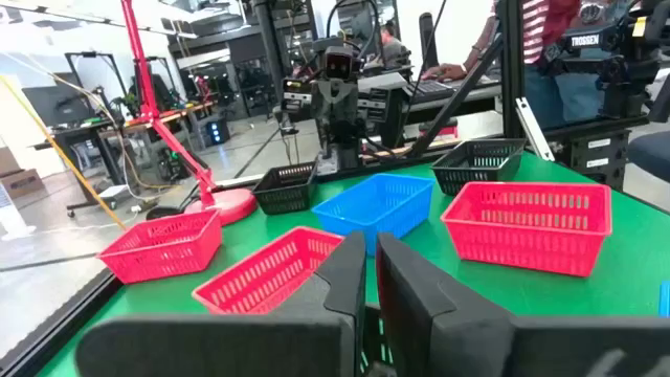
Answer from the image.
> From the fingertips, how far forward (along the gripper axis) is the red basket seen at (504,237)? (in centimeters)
about 21.2 cm
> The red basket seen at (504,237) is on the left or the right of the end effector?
right
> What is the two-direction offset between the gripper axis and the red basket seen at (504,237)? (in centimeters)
15.9 cm to the right, 10.6 cm down
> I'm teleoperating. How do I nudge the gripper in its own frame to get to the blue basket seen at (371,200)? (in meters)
0.042 m to the right, 0.144 m down, 0.412 m forward
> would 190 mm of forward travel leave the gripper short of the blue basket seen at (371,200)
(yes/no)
yes
